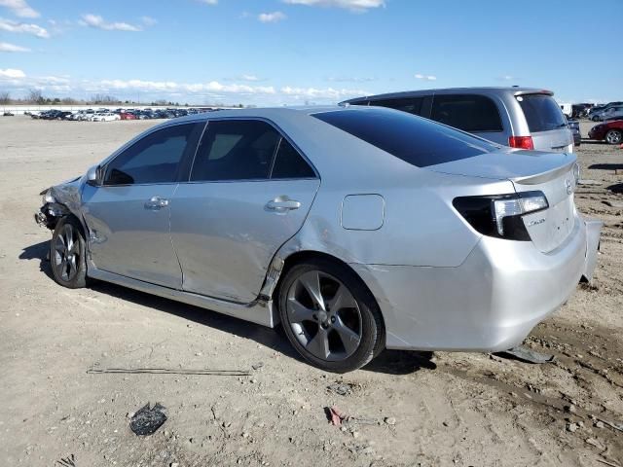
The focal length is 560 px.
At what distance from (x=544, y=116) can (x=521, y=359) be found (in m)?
5.00

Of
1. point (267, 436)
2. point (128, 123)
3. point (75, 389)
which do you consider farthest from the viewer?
point (128, 123)

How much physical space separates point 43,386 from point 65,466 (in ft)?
3.08

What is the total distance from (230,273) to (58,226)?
2.53 meters

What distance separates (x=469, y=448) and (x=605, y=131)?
2495cm

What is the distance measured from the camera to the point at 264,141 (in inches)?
150

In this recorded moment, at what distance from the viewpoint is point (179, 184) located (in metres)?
4.18

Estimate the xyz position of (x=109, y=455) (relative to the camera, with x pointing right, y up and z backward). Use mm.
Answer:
(-1007, -1109, -2777)

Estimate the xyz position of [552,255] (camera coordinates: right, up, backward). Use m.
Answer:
(1.30, -0.12, -3.01)

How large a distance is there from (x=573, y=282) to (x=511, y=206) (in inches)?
31.9

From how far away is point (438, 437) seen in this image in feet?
9.25

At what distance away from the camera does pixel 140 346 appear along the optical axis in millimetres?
4027

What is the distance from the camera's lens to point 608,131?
23.9 meters

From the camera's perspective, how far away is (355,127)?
142 inches

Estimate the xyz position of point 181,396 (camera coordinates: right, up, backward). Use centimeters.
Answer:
(-77, -97, -331)

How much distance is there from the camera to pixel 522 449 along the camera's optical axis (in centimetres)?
269

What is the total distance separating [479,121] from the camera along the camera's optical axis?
766 centimetres

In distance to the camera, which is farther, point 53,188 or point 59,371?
point 53,188

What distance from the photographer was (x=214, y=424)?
9.89ft

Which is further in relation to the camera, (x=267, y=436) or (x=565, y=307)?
(x=565, y=307)

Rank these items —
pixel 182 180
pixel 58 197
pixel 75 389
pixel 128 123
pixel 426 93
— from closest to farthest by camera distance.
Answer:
pixel 75 389
pixel 182 180
pixel 58 197
pixel 426 93
pixel 128 123

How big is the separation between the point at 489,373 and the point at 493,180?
1.30 m

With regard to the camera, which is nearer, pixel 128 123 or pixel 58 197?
pixel 58 197
